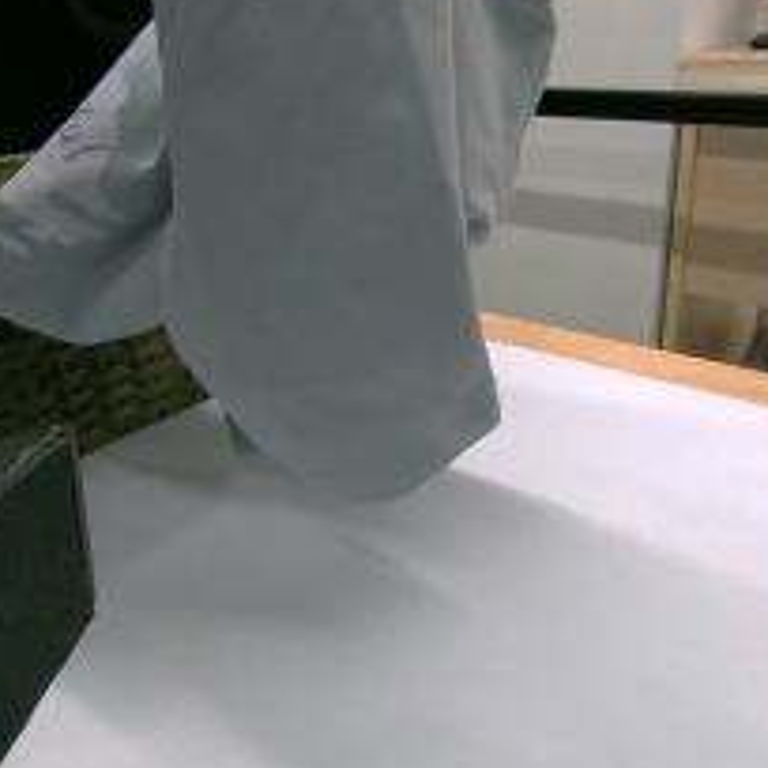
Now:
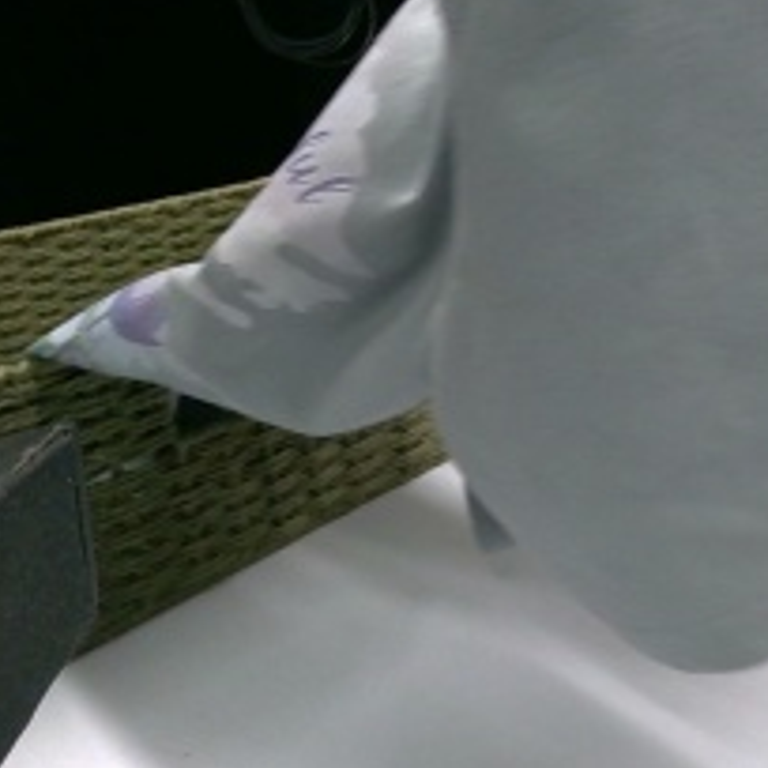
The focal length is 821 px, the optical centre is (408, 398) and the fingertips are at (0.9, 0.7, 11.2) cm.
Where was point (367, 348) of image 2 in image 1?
[121, 276]
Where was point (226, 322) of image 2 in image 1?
[7, 250]
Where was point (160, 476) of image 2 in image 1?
out of view
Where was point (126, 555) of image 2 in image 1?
out of view
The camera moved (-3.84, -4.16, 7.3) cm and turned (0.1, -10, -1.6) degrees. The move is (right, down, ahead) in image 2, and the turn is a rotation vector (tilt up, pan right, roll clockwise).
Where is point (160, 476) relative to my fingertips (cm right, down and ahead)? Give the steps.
In image 1: out of view, so can't triangulate
Depth by eye ≈ 32.8 cm
Right of the camera = (x − centre x) × depth / focal length = (160 − 408) × 32.8 / 821 = -9.9 cm
Down from the camera = (y − centre y) × depth / focal length = (476 − 398) × 32.8 / 821 = 3.1 cm
From the fingertips = (right, down, depth) − fingertips = (-9.9, 3.1, 32.8) − (0.9, 0.7, 11.2) = (-10.8, 2.4, 21.6) cm
Between the fingers? no
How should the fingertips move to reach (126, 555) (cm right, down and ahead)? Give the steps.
In image 1: out of view, so can't triangulate
Depth by eye ≈ 32.7 cm
Right of the camera = (x − centre x) × depth / focal length = (126 − 408) × 32.7 / 821 = -11.2 cm
Down from the camera = (y − centre y) × depth / focal length = (555 − 398) × 32.7 / 821 = 6.3 cm
From the fingertips = (right, down, depth) − fingertips = (-11.2, 6.3, 32.7) − (0.9, 0.7, 11.2) = (-12.1, 5.6, 21.5) cm
Between the fingers? no
